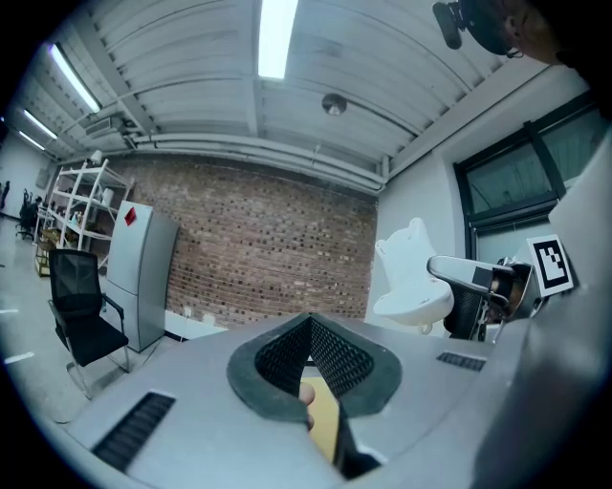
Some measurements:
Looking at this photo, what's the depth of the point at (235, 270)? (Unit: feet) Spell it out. Five feet
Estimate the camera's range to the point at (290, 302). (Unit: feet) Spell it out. Five feet
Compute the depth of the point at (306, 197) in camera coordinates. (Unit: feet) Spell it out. Six feet
